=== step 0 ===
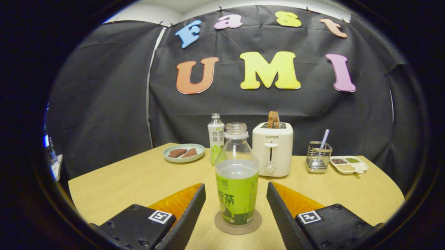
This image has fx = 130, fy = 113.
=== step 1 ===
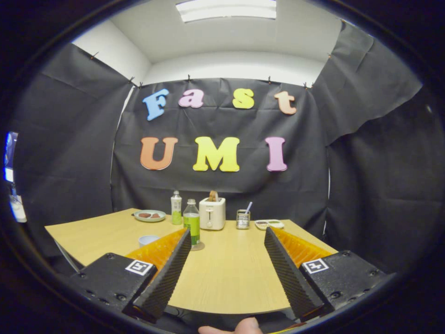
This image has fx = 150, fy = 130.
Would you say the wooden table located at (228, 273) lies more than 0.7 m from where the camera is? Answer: no
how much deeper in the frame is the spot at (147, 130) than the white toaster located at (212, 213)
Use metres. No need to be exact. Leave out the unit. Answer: 0.43
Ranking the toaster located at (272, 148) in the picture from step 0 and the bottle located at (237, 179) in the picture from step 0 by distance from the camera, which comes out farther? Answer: toaster
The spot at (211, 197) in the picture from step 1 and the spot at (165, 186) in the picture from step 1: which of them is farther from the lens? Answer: spot at (165, 186) in the picture from step 1
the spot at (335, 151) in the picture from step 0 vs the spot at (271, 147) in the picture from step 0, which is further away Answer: spot at (335, 151) in the picture from step 0
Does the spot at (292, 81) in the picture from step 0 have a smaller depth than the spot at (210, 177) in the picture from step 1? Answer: yes
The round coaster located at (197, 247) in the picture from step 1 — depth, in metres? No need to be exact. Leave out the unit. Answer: 0.49
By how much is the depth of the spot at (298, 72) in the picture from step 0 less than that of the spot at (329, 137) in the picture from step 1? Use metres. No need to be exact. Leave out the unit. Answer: 0.35
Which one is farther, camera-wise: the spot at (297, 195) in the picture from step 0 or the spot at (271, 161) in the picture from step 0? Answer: spot at (271, 161) in the picture from step 0
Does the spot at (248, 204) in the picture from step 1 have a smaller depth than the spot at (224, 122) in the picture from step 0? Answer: no
